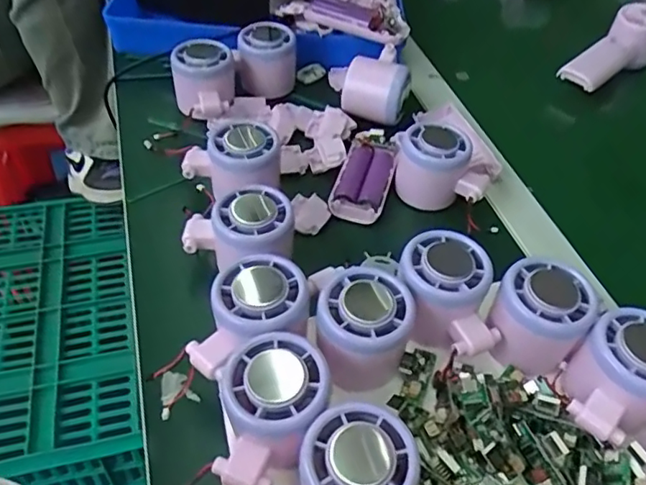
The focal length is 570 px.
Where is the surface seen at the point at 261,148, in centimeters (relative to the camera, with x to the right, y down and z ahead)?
(-4.6, -7.1, 42.8)

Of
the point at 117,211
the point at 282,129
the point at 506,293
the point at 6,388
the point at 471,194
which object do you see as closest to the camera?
the point at 506,293

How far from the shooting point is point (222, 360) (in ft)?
1.036

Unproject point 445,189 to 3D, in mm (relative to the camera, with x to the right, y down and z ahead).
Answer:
(100, -43, 463)

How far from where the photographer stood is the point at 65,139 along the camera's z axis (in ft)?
2.817

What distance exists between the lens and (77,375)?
2.361ft

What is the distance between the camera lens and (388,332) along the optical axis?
12.40 inches

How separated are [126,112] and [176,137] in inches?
3.56

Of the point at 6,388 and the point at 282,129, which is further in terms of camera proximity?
the point at 6,388

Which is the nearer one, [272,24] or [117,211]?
[272,24]

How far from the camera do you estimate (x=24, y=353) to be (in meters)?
0.738

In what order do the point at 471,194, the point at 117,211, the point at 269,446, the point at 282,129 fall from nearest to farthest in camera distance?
the point at 269,446 → the point at 471,194 → the point at 282,129 → the point at 117,211

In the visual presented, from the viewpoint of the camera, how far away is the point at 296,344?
1.004ft

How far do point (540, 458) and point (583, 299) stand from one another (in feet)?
0.312

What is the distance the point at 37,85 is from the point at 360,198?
66.1 cm

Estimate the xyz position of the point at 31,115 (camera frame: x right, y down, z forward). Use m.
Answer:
(-0.467, -0.203, 0.910)

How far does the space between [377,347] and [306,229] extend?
0.153m

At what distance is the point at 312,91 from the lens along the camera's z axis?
1.958ft

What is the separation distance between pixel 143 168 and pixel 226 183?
0.260 feet

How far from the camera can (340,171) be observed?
480 mm

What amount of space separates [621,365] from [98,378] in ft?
2.014

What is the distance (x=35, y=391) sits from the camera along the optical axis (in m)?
0.698

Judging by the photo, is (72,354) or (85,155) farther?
(85,155)
